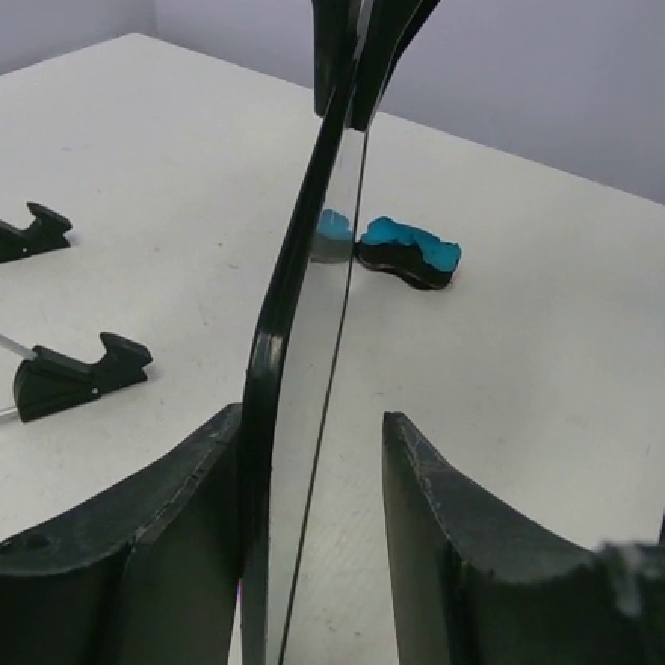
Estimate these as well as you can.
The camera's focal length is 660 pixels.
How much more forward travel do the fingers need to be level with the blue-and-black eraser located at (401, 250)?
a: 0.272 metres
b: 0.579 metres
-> a
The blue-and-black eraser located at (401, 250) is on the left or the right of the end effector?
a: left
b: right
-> b
